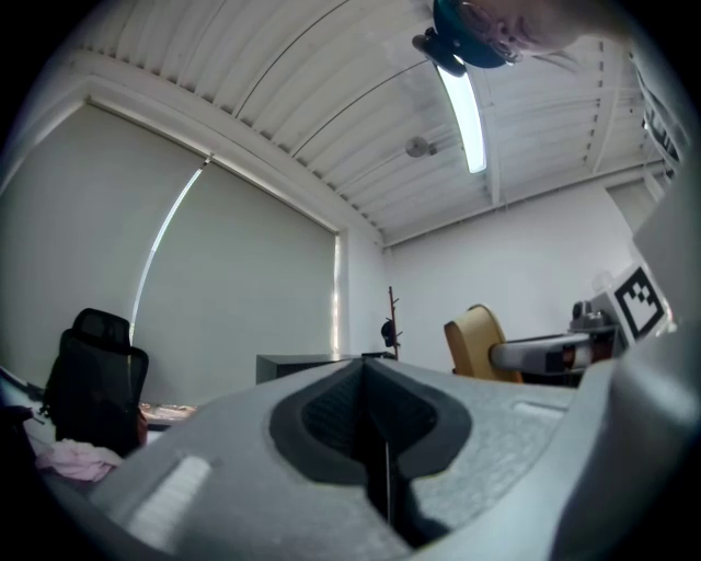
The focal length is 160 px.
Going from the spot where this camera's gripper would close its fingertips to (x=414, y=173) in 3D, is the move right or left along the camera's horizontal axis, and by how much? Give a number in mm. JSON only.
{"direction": "right", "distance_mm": 659}

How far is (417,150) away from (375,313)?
1834 mm

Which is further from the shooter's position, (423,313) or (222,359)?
(423,313)

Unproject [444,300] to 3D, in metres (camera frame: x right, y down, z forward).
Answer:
(1.204, 0.292, 2.112)

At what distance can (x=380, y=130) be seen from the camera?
1.220 meters

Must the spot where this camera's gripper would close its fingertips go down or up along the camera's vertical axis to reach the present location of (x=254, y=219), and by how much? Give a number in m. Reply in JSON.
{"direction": "up", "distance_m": 0.590}

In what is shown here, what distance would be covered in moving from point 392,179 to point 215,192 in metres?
1.805

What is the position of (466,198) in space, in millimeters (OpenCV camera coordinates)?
(1533, -1134, 1938)

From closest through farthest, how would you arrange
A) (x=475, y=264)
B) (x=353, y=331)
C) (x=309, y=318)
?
(x=309, y=318) → (x=353, y=331) → (x=475, y=264)

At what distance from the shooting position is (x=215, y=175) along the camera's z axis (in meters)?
1.021

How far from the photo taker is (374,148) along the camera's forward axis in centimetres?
139.4

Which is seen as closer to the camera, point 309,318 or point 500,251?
point 309,318

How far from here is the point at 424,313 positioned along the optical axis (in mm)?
2221

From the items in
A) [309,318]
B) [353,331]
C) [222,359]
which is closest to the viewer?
[222,359]

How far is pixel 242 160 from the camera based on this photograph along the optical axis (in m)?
1.110

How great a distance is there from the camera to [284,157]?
135.2 centimetres

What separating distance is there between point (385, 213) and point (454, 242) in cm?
112.1

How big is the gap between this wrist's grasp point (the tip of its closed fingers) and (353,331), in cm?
167.3

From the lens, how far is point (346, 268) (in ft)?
6.360

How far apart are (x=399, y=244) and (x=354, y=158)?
162.9 cm

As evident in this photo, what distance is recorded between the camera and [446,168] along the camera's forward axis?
5.048ft

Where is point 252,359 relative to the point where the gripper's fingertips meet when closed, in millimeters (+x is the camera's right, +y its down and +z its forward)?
(-774, 540, 922)

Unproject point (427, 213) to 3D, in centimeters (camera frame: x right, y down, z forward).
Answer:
(106.3, -99.5, 226.5)

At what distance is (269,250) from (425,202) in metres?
2.032

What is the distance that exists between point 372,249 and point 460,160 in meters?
1.670

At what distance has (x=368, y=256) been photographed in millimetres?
2378

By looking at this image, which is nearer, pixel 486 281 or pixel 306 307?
pixel 306 307
